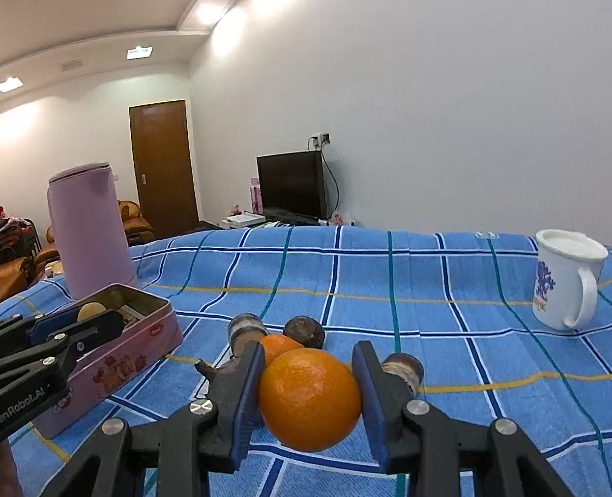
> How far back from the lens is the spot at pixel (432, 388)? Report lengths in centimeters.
Looks like 20.9 centimeters.
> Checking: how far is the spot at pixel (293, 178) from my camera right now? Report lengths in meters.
I'd estimate 2.053 meters.
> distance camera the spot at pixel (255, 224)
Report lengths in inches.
I'd estimate 92.0 inches.
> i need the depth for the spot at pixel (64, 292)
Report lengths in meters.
It's 0.437 meters away.
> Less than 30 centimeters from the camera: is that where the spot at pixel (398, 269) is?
No
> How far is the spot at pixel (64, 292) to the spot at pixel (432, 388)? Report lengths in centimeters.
About 61.1 centimeters.
